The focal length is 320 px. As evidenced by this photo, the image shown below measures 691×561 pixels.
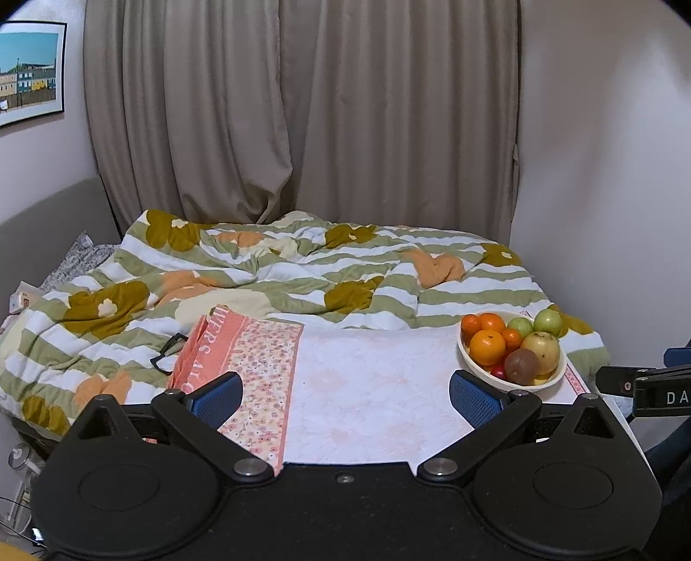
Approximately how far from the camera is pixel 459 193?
154.2cm

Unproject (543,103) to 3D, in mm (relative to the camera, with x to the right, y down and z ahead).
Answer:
(846, -845, 992)

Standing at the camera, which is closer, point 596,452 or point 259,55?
point 596,452

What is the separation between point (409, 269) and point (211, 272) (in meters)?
0.661

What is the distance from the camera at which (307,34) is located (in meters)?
1.060

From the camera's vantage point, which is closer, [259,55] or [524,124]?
[259,55]

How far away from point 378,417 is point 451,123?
4.602ft

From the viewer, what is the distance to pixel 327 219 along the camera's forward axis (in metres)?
1.605

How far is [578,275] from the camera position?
0.962 m

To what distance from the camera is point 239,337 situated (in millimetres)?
544

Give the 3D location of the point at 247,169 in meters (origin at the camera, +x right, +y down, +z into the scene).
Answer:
(-0.438, -0.590, 1.313)

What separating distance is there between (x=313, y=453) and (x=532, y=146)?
1480mm

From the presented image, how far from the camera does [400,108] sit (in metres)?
1.265

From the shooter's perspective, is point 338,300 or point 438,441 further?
point 338,300

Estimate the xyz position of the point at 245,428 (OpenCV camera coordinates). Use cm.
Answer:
(-13.1, 16.6, 38.5)

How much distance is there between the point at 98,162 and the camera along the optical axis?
3.942 ft

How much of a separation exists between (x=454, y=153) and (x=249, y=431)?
1.511 metres

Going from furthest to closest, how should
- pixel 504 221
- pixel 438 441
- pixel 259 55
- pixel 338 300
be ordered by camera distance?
pixel 504 221 → pixel 259 55 → pixel 338 300 → pixel 438 441

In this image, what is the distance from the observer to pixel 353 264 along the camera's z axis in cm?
112.9

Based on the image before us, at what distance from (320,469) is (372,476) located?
1.1 cm

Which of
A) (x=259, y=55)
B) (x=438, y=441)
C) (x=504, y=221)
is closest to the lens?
(x=438, y=441)

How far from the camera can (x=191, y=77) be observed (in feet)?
3.493

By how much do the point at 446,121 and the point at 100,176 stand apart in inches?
69.96
